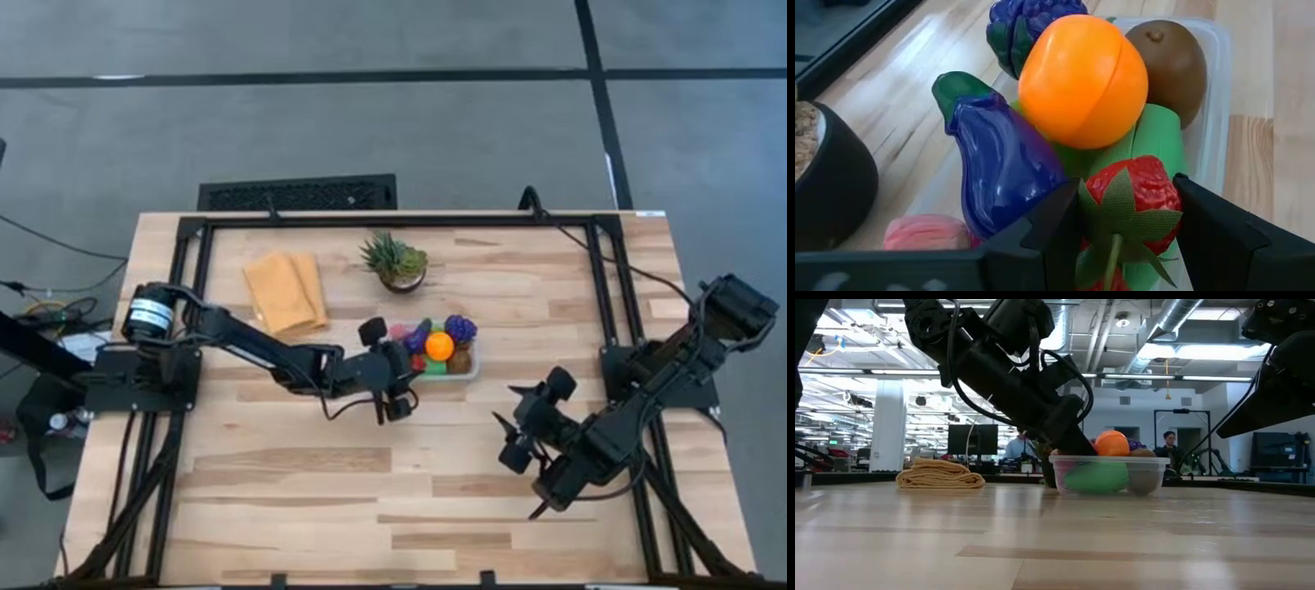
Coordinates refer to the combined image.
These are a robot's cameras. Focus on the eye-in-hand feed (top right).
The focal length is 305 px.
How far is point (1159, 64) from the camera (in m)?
0.141
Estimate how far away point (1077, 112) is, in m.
0.110
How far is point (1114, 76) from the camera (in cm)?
10.9
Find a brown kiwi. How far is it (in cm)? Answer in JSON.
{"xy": [1170, 60], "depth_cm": 14.2}
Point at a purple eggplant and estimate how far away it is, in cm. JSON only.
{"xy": [1001, 162], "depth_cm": 9.8}
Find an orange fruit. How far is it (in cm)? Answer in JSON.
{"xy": [1082, 80], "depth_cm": 10.7}
